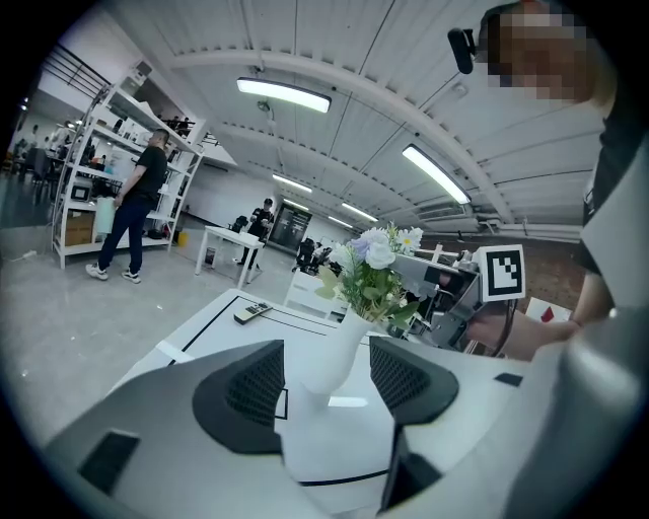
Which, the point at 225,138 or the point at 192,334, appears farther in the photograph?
the point at 225,138

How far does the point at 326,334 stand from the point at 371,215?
4474 mm

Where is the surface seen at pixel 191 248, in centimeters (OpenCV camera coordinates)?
(-294.1, -28.7, 265.8)

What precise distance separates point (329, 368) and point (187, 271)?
2677 millimetres

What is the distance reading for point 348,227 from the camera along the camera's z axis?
4.860m

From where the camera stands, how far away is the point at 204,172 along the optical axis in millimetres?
4115

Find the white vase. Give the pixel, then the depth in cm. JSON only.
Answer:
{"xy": [330, 356], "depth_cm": 25.9}

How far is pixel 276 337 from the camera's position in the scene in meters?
0.411

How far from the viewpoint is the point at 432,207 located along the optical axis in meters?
2.828

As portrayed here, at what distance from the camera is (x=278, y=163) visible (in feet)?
12.571

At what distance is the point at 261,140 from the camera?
8.708ft

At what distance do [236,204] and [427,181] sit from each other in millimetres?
5321

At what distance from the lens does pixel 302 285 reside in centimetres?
112.0

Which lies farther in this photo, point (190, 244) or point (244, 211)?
point (244, 211)

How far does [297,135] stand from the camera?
2415 mm

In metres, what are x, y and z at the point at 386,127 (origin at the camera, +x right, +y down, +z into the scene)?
(0.795, -1.815, 1.584)

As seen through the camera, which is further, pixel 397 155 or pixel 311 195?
pixel 311 195

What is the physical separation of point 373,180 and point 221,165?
506.6 cm
